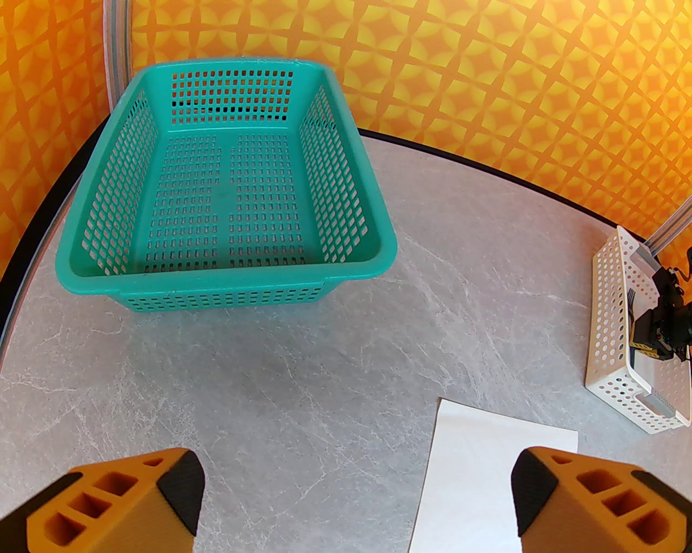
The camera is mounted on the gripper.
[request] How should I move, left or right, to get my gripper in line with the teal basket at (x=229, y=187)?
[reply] left
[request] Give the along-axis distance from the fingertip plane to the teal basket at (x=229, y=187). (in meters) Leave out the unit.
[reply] 0.35
